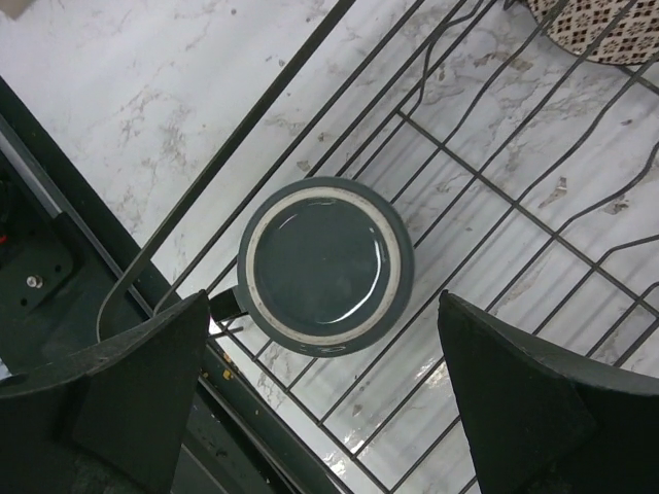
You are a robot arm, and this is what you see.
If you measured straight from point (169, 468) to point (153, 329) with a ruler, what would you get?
4.1 cm.
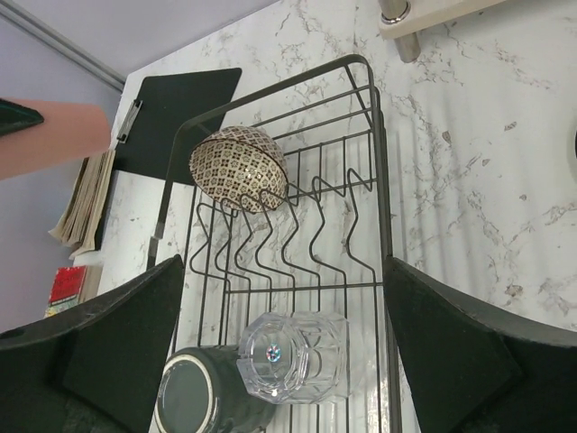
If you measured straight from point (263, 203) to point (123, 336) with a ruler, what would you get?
31.6 cm.
